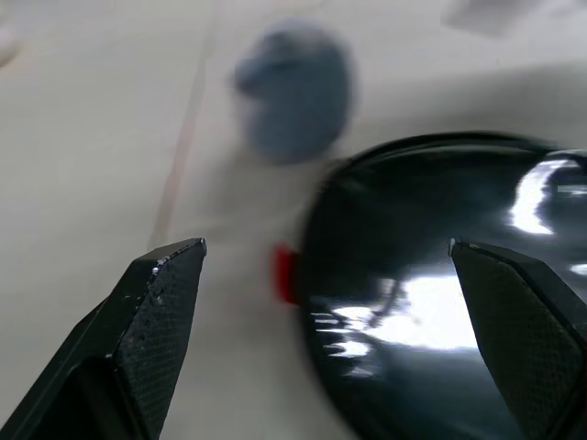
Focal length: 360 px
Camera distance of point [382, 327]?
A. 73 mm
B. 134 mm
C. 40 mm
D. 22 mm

B.

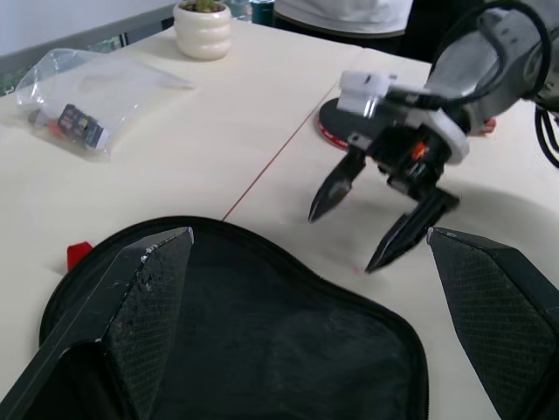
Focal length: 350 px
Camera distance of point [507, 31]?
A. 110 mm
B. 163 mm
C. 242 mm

C.

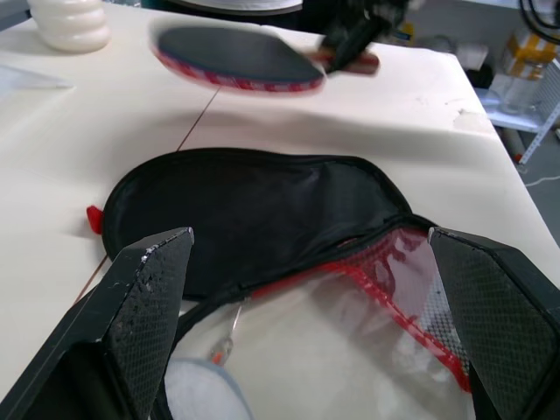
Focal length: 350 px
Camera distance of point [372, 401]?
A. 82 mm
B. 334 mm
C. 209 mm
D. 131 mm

C.

